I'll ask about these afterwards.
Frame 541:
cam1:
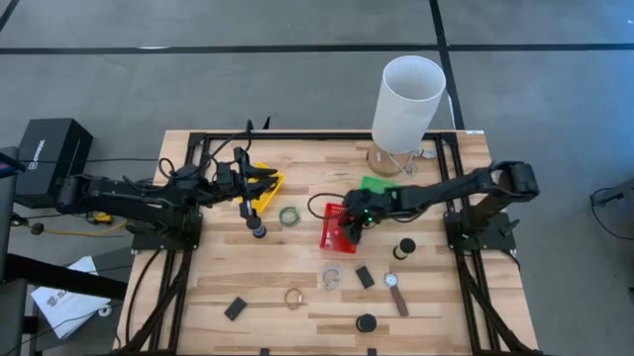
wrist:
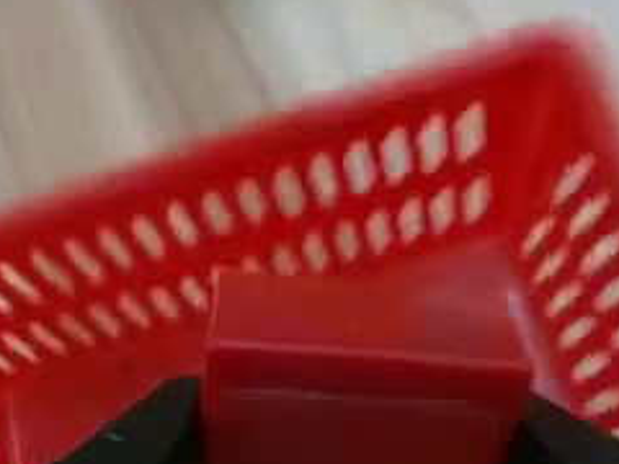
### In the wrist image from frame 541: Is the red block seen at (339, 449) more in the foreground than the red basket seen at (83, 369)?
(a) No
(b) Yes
(b) Yes

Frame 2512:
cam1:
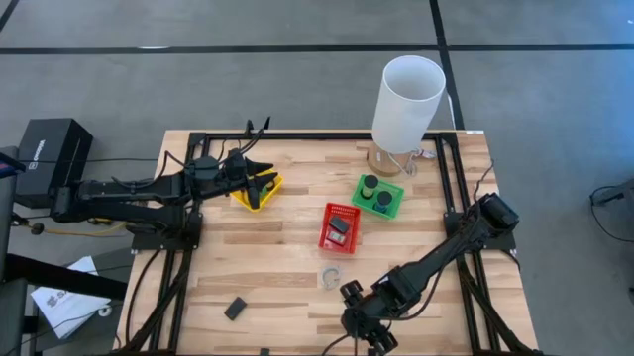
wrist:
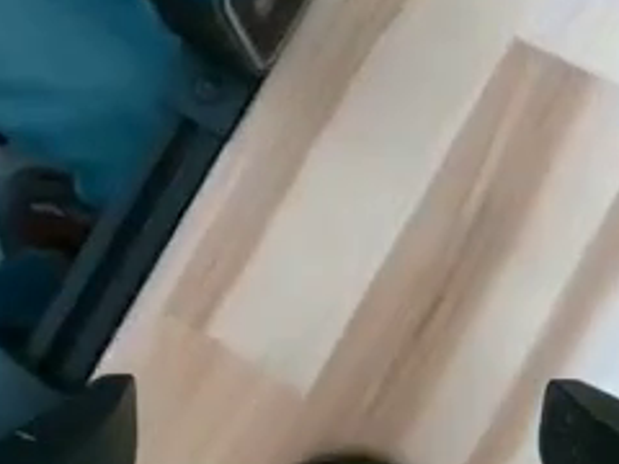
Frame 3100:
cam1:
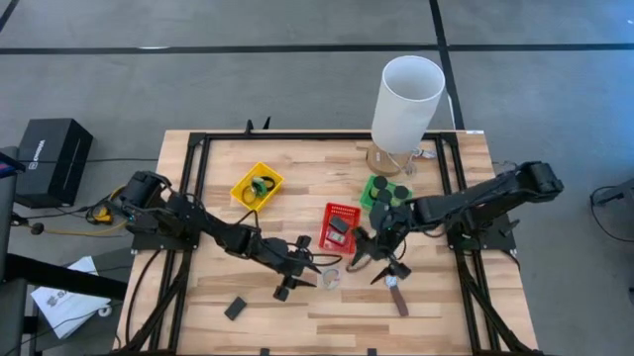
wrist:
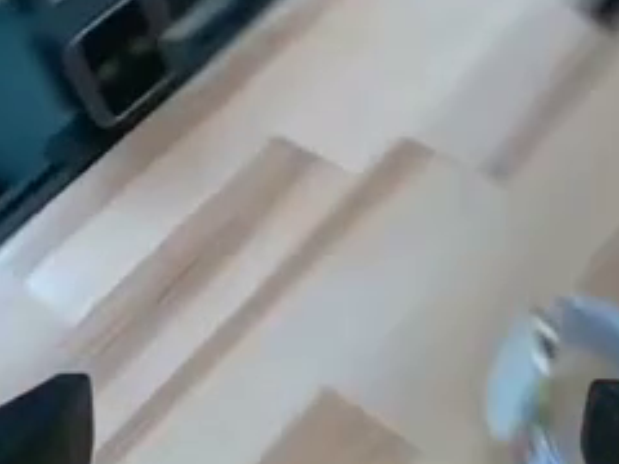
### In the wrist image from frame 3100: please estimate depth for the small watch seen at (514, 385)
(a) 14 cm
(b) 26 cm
(b) 26 cm

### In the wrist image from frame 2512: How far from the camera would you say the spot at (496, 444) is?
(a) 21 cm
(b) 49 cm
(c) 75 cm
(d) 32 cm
(a) 21 cm

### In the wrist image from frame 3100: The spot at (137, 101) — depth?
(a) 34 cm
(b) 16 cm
(a) 34 cm

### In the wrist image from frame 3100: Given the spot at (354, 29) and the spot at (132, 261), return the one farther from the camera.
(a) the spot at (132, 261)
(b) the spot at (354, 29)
(b) the spot at (354, 29)

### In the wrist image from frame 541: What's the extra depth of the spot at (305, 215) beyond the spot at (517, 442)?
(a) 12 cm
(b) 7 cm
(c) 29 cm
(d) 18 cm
(b) 7 cm

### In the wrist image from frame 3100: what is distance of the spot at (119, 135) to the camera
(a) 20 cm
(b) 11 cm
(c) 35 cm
(c) 35 cm

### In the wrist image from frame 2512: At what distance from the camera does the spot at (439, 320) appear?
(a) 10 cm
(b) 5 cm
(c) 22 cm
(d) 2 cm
(c) 22 cm

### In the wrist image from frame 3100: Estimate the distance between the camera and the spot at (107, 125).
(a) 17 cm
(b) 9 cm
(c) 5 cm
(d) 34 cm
(d) 34 cm

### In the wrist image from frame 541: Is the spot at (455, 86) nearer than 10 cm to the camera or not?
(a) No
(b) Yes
(a) No

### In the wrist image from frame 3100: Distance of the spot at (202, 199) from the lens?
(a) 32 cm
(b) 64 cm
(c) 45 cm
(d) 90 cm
(a) 32 cm

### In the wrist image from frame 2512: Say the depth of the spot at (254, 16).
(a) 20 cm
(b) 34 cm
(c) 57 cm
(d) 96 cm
(a) 20 cm

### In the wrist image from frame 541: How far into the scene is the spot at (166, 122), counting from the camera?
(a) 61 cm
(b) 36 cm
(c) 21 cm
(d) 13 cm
(c) 21 cm

